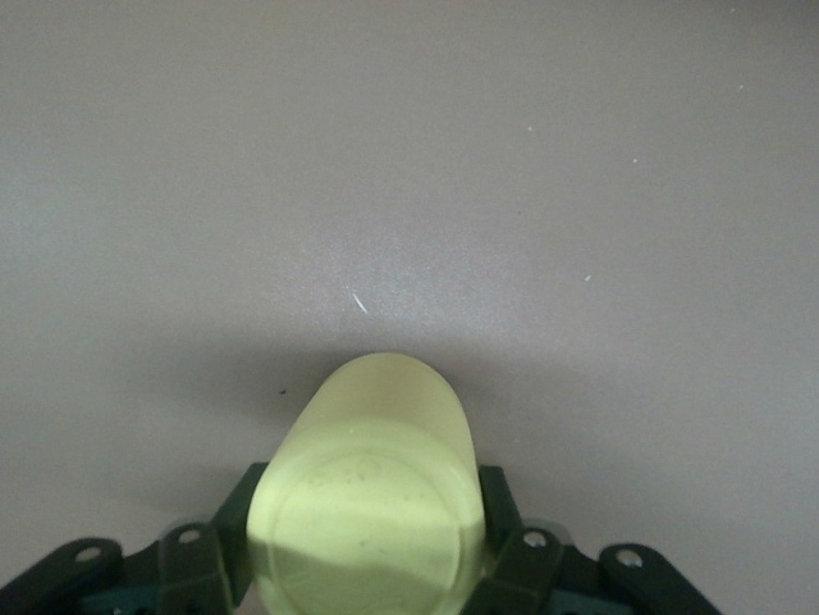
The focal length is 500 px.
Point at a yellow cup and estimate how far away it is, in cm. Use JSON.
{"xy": [365, 519], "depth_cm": 10.9}
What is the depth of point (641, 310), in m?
0.20
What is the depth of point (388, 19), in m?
0.20
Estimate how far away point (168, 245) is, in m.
0.20
